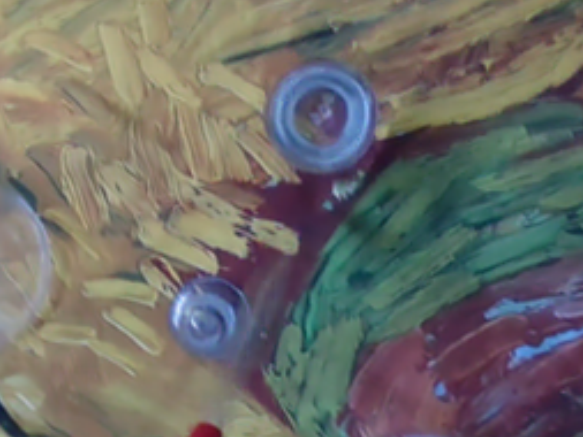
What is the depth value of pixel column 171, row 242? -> 0.475 metres
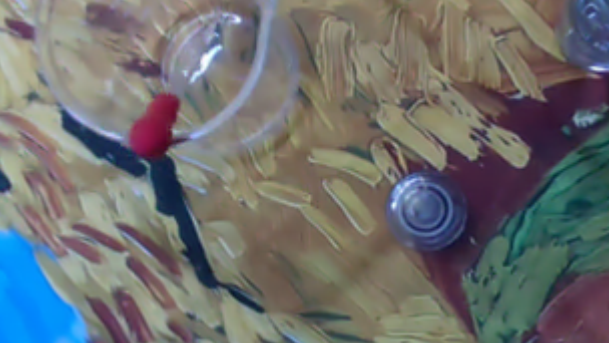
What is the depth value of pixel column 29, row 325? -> 0.446 metres
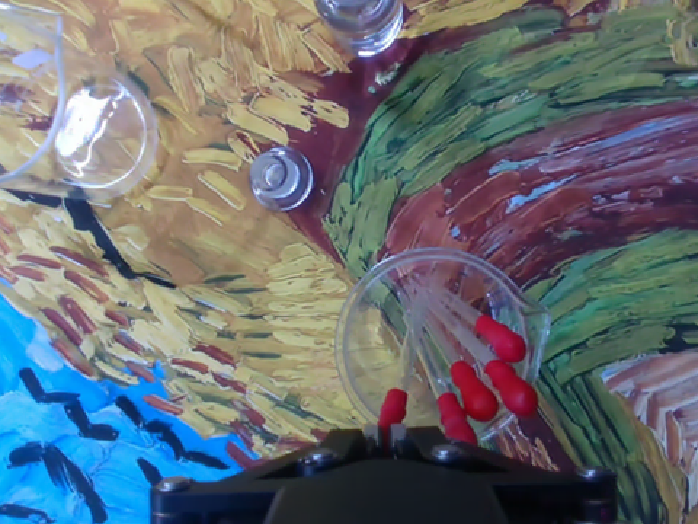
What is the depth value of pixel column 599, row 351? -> 0.368 metres
